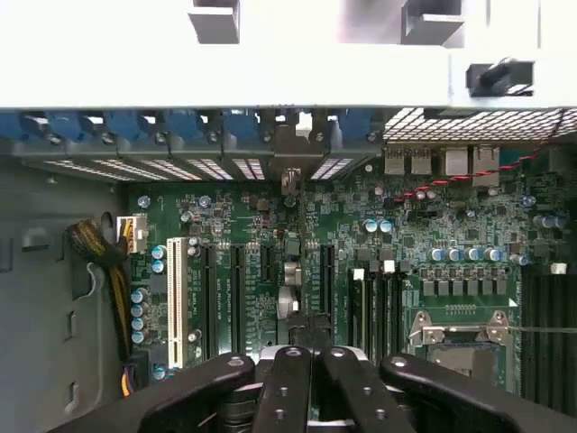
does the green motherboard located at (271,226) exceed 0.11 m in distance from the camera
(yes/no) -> yes
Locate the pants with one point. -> not in view
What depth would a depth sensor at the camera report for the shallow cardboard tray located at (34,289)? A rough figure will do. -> not visible
